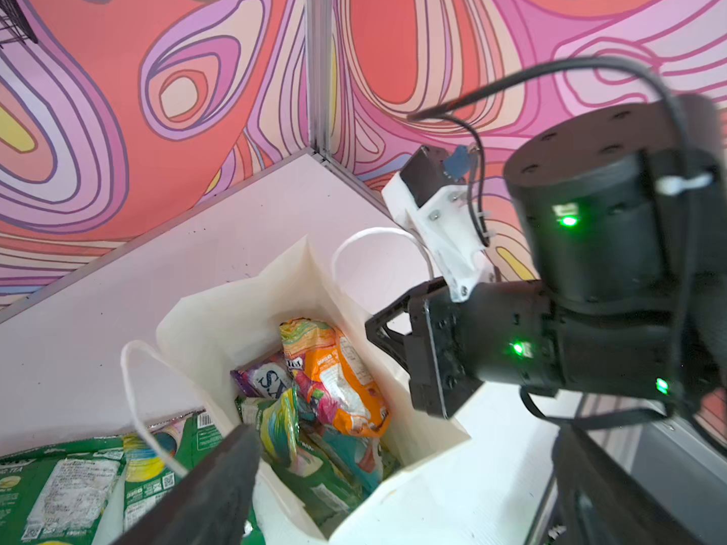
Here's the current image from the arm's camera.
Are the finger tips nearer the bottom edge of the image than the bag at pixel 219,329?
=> Yes.
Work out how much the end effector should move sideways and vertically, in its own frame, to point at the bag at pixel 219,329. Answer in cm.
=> 17 cm to the left and 12 cm down.
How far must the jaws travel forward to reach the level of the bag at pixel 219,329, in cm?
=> 20 cm.
